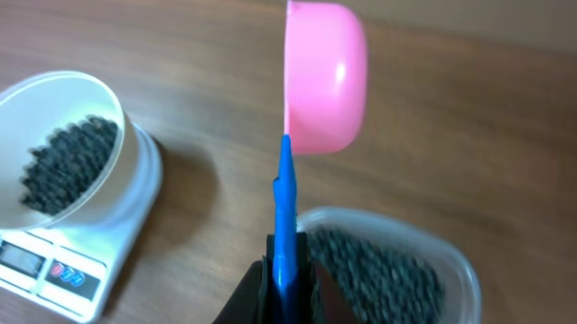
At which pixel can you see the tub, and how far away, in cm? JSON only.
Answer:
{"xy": [465, 279], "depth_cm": 24.4}

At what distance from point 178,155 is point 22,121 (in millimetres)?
169

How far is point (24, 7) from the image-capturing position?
0.530 m

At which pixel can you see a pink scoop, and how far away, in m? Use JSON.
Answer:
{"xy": [323, 78], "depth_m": 0.128}

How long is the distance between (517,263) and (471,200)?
0.072 metres

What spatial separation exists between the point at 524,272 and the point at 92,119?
1.635ft

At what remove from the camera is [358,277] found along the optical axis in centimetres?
28.7

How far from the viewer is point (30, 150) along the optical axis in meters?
0.353

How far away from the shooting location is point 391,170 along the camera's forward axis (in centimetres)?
35.4

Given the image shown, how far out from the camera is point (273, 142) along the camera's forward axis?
0.383 m

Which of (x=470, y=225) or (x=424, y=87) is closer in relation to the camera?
(x=470, y=225)

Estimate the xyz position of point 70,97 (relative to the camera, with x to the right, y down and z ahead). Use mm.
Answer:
(-248, -73, 349)

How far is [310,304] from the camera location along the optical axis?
0.082 meters

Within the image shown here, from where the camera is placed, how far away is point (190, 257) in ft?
1.122

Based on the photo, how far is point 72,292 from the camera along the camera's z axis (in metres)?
0.323

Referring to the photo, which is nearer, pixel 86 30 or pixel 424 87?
pixel 424 87

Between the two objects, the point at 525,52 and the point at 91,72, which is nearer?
the point at 525,52

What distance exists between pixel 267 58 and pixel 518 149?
329 millimetres

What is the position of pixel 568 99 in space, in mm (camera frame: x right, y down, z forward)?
(332, -74, 362)
